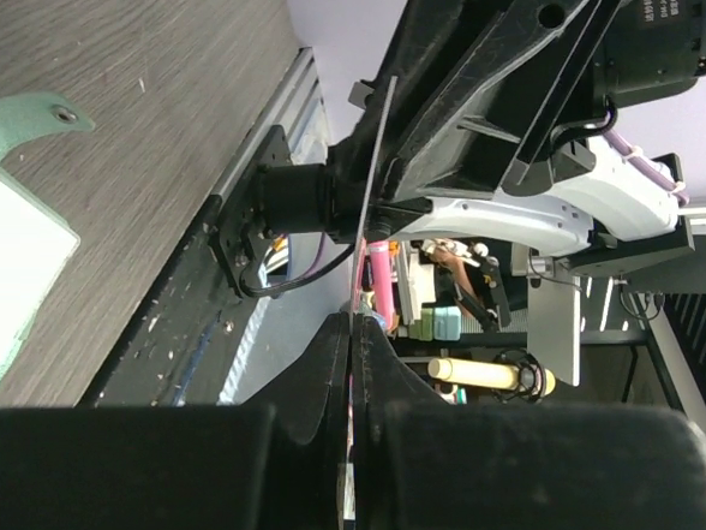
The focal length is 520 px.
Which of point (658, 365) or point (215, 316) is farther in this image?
point (658, 365)

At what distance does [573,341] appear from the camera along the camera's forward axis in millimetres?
1030

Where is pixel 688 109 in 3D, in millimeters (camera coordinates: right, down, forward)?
(441, -204, 670)

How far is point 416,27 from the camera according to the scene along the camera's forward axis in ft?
0.505

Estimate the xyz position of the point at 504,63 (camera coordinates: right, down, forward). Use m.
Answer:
(0.044, -0.058, 0.148)

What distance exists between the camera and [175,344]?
344 millimetres

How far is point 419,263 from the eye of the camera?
5.122ft

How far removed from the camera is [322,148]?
72.0cm

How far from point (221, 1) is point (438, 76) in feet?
1.157

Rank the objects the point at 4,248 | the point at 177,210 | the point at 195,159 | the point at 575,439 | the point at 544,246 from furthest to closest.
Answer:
the point at 544,246
the point at 195,159
the point at 177,210
the point at 4,248
the point at 575,439

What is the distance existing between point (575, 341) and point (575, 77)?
940mm

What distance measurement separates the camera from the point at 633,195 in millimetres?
407

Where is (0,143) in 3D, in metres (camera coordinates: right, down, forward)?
(-0.145, -0.050, 0.212)

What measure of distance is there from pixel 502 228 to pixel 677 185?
16.1 centimetres

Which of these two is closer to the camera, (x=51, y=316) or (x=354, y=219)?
(x=51, y=316)

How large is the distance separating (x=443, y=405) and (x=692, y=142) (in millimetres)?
829

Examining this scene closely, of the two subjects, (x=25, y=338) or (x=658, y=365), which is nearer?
(x=25, y=338)

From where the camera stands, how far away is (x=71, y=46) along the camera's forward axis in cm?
26.0

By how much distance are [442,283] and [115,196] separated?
4.322 feet

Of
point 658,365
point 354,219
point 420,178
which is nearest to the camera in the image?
point 420,178

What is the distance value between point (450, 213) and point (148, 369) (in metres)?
0.267

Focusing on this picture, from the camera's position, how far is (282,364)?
53.1 cm

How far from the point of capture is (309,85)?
68.3 cm
